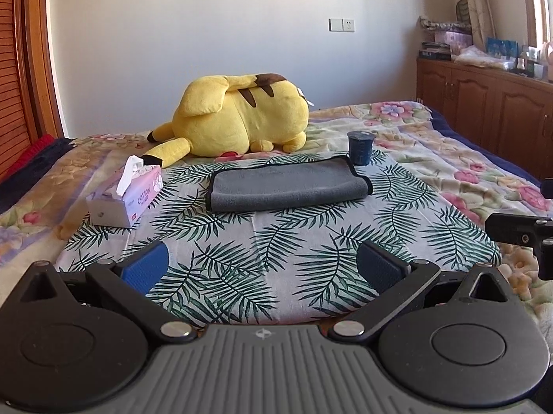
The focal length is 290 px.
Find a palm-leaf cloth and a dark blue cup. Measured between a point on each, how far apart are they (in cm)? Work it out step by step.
Palm-leaf cloth: pixel (262, 249), depth: about 39.5 cm
Dark blue cup: pixel (359, 148), depth: about 62.7 cm
Offset across the image: about 26.9 cm
Depth offset = 62.7 - 39.5 = 23.2 cm
Straight-line distance = sqrt(offset across the image^2 + depth offset^2) = sqrt(26.9^2 + 23.2^2) = 35.5 cm
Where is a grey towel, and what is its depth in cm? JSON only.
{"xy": [287, 188], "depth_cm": 52.6}
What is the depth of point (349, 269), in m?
0.340
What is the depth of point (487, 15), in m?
1.226
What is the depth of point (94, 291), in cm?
7.9
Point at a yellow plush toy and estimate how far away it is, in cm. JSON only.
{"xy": [241, 119], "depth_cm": 77.6}
